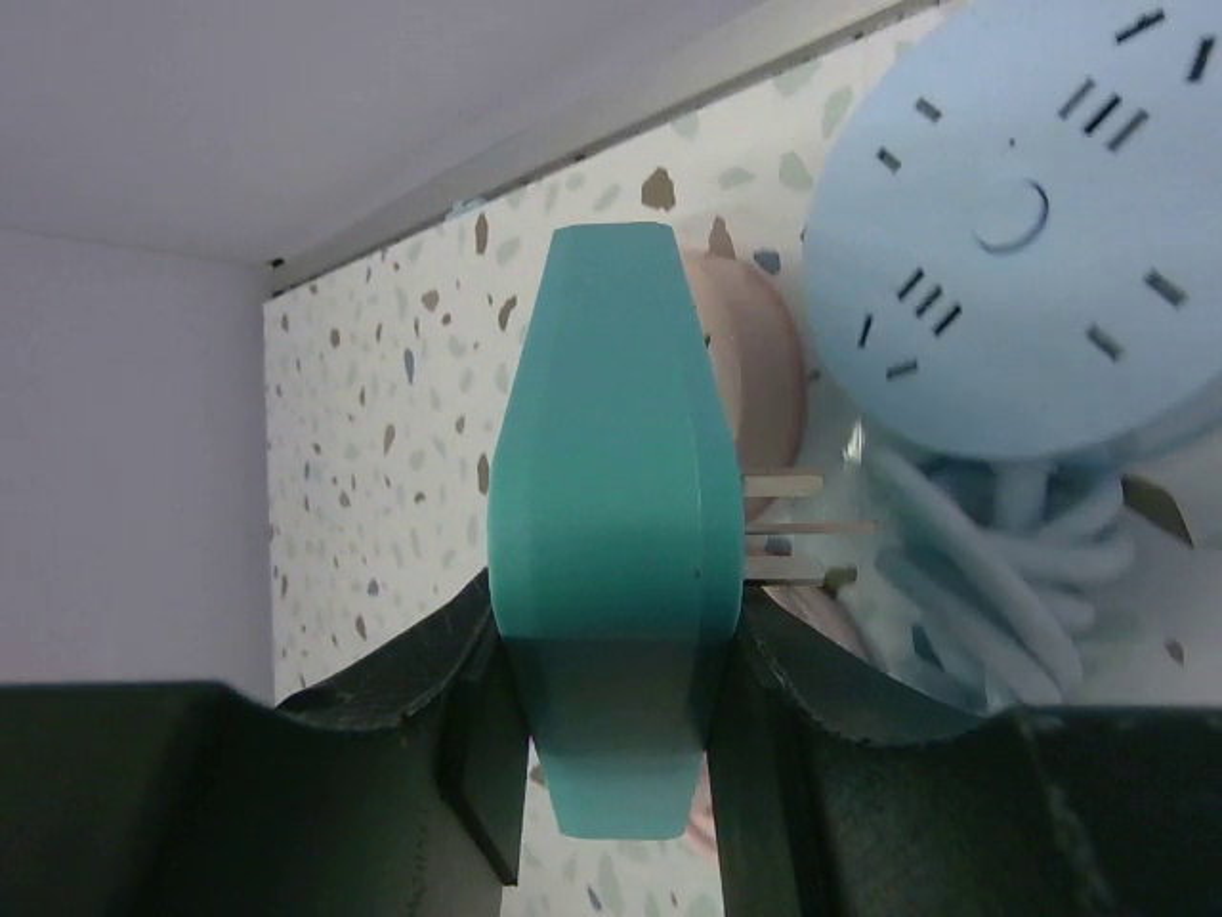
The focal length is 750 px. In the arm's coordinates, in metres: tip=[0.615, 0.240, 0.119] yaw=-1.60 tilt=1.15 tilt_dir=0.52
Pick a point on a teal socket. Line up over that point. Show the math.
Teal socket: at (615, 505)
Going straight down, the gripper lands at: (874, 538)
Gap right in the image ≈ 0.047 m, ignoring height (the point only appears left of the landing spot because of the viewpoint)
Gap up in the image ≈ 0.012 m
Image right, in the arm's axes = (cos(yaw), sin(yaw)) = (cos(-1.60), sin(-1.60)) = (-0.029, -1.000)
Image up, in the arm's axes = (-sin(yaw), cos(yaw)) = (1.000, -0.029)
Move = gap right × image right + gap up × image up = 0.047 × (-0.029, -1.000) + 0.012 × (1.000, -0.029) = (0.011, -0.047) m
Goal = tip + move = (0.615, 0.240) + (0.011, -0.047) = (0.626, 0.193) m
Distance to move = √(0.011² + (-0.047)²) = 0.048 m
Lined up already (within 0.02 m)? 0.048 ≥ 0.02, so no
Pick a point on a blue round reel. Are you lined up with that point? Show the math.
Blue round reel: at (1032, 209)
Going straight down, the gripper lands at: (874, 538)
Gap right in the image ≈ 0.055 m
Gap up in the image ≈ 0.070 m
Image right, in the arm's axes = (cos(yaw), sin(yaw)) = (cos(-1.60), sin(-1.60)) = (-0.029, -1.000)
Image up, in the arm's axes = (-sin(yaw), cos(yaw)) = (1.000, -0.029)
Move = gap right × image right + gap up × image up = 0.055 × (-0.029, -1.000) + 0.070 × (1.000, -0.029) = (0.068, -0.057) m
Goal = tip + move = (0.615, 0.240) + (0.068, -0.057) = (0.683, 0.183) m
Distance to move = √(0.068² + (-0.057)²) = 0.089 m
Lined up (within 0.02 m)? 0.089 ≥ 0.02, so no
